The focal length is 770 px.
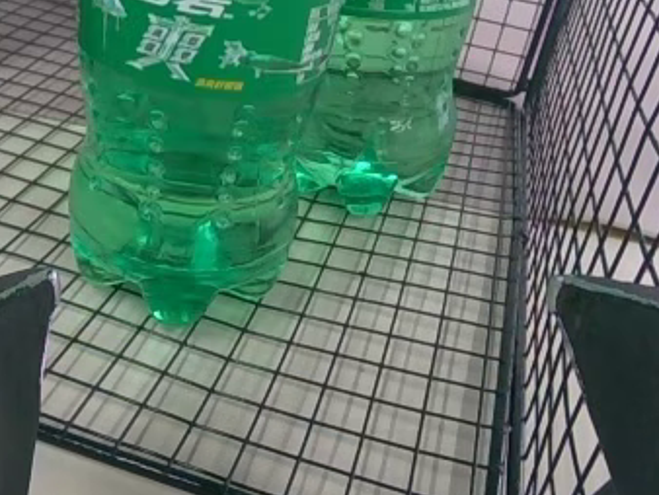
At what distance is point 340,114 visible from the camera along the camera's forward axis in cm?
25.6

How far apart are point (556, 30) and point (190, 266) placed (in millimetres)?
242

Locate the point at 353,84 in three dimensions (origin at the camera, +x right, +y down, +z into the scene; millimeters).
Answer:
(8, -52, 249)

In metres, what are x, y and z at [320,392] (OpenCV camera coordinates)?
(-0.003, 0.037, 0.202)

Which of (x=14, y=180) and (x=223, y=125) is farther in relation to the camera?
(x=14, y=180)

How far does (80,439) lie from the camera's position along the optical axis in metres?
0.171

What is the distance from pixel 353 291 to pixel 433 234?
4.8cm

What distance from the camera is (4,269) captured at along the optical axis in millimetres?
213

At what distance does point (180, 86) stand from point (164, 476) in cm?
8.6

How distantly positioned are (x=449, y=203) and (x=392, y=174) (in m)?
0.032

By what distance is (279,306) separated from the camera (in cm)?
22.8

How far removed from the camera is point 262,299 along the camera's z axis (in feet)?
0.751

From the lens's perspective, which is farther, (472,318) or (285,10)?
(472,318)

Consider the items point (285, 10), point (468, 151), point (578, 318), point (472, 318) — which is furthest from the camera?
point (468, 151)

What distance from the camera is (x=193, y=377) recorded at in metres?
0.198

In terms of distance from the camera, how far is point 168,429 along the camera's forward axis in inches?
7.13

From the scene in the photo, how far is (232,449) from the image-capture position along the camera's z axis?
181mm

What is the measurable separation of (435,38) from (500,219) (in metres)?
0.077

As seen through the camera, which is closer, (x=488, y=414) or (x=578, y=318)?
(x=578, y=318)

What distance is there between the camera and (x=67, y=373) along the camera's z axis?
189 mm

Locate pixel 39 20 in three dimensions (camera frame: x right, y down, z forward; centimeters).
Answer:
(-14.1, -11.1, 35.9)

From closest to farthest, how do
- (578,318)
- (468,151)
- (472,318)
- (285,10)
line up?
(578,318) < (285,10) < (472,318) < (468,151)

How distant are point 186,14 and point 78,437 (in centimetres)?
9.7
